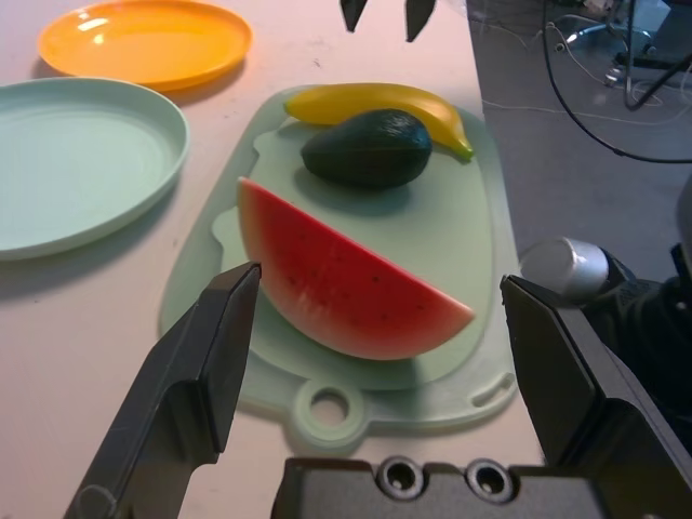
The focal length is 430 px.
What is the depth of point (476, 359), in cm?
21.0
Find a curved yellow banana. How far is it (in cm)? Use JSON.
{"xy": [328, 103], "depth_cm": 33.1}
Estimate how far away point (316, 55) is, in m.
0.440
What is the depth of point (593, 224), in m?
1.506
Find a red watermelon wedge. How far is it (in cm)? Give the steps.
Position in the image: (340, 292)
Edge pixels: (242, 236), (433, 348)
Span in the image = sqrt((433 - 242)**2 + (348 - 236)**2) = 221 px
Actual span ~ 10.3 cm
Depth = focal length * actual span / span in the image = 430 * 10.3 / 221 = 20.0 cm
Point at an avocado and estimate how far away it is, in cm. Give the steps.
Position in the image: (381, 148)
Edge pixels: (305, 164), (430, 139)
Span in the image = sqrt((430 - 305)**2 + (164 - 139)**2) = 127 px
Actual span ~ 8.4 cm
Depth = focal length * actual span / span in the image = 430 * 8.4 / 127 = 28.4 cm
